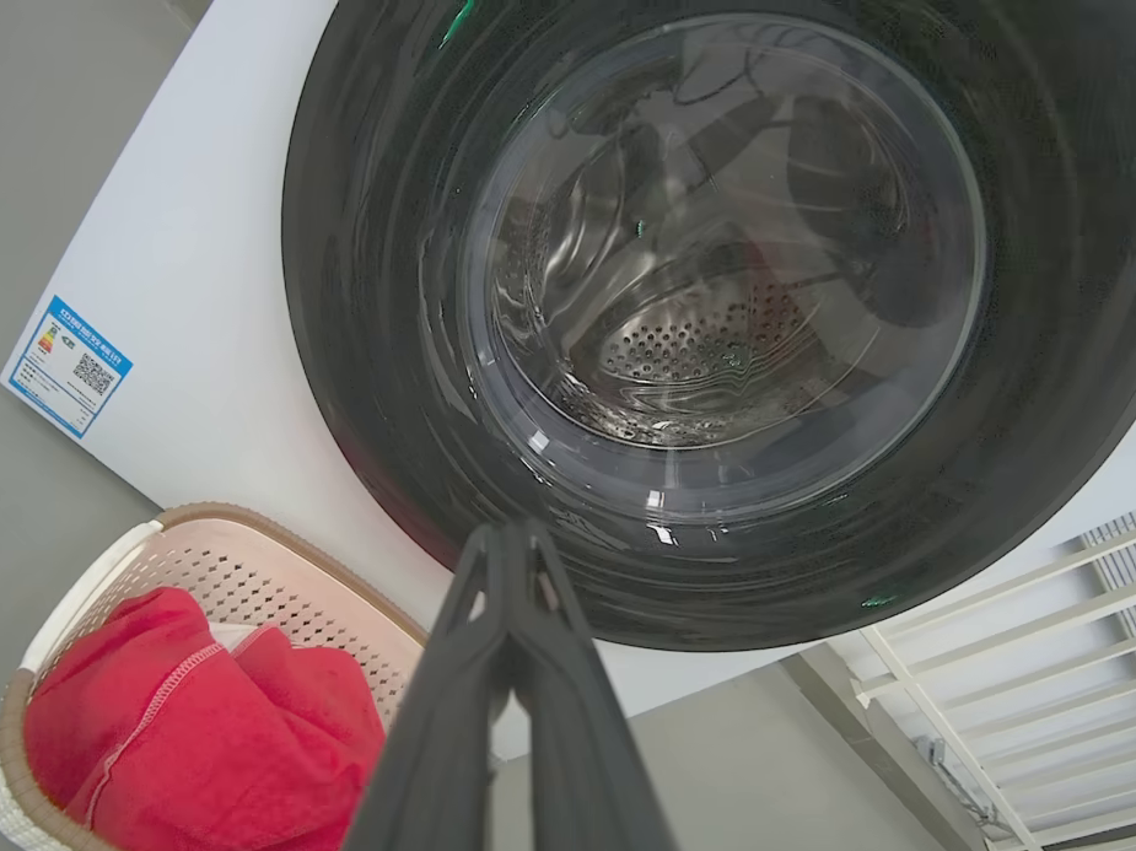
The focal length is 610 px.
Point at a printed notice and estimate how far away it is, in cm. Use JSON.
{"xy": [70, 370], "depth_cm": 42.3}
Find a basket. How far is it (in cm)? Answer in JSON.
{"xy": [213, 550], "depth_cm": 40.7}
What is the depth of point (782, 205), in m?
0.340
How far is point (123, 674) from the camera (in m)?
0.321
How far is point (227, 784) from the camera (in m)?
0.312
